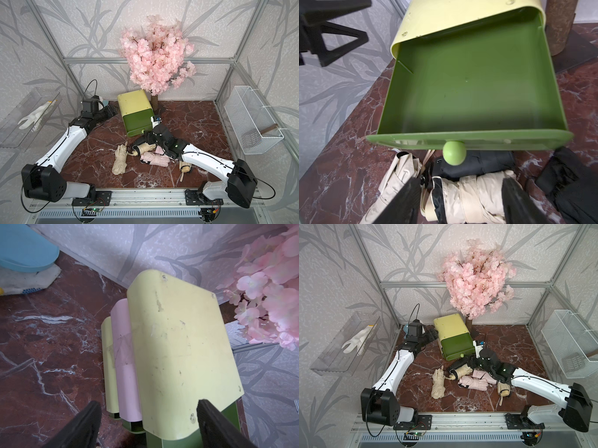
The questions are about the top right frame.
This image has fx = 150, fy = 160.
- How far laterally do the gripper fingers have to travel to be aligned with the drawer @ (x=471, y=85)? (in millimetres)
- From here, 14 mm to the right.
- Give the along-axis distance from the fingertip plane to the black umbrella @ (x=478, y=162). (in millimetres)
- Around 121 mm forward.
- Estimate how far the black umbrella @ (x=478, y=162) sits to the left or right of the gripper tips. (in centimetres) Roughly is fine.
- 3 cm to the right or so.
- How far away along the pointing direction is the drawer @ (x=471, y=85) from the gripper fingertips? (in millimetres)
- Close to 134 mm.
